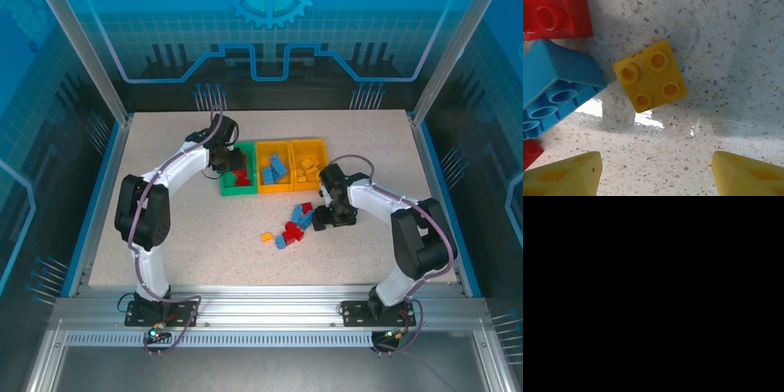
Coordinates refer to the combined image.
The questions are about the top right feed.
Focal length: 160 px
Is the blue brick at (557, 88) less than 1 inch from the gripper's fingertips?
nope

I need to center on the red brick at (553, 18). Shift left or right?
Looks like left.

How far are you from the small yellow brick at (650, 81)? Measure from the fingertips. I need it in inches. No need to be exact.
2 inches away.

